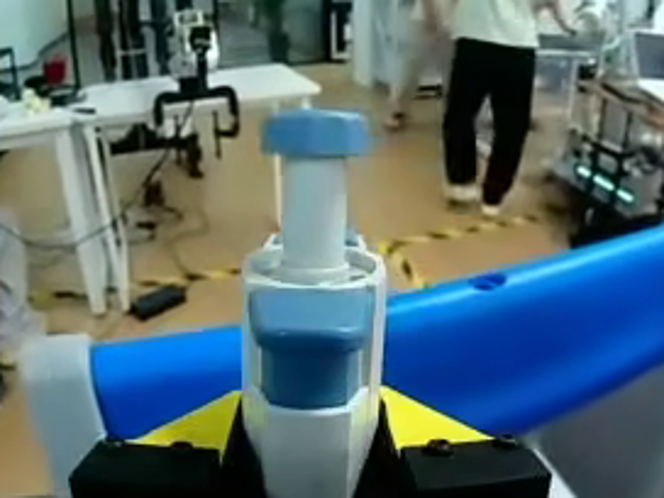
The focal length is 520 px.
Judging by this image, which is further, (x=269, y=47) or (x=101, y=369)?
(x=269, y=47)

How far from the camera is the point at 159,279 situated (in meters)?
1.987

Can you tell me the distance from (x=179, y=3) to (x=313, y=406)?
1653mm

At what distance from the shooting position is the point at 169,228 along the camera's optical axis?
2.369 metres

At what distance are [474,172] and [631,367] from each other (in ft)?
7.838

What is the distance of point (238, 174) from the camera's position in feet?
9.548

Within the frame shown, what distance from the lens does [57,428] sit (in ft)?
0.412

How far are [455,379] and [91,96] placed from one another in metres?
1.782

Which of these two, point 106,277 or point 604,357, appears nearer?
point 604,357

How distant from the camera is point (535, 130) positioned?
374.1 centimetres

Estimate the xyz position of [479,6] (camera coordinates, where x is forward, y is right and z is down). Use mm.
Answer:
(1980, 645, -1022)

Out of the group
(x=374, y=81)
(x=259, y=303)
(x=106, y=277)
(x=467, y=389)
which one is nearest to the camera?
(x=259, y=303)

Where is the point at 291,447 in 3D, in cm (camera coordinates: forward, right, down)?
(9.5, -0.7, 3.9)

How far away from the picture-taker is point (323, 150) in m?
0.085

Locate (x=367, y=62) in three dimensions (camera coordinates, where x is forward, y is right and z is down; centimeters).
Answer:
(469.1, 34.9, -176.2)

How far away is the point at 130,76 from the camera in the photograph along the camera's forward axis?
2675 millimetres

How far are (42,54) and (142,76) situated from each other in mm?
3020

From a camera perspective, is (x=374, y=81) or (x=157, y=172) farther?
(x=374, y=81)

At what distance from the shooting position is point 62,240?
2207 millimetres

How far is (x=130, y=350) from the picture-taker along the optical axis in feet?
0.462

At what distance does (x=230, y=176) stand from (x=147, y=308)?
4.212 ft

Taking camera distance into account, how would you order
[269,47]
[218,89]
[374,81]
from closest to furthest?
[218,89]
[374,81]
[269,47]

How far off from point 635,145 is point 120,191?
9.457 feet
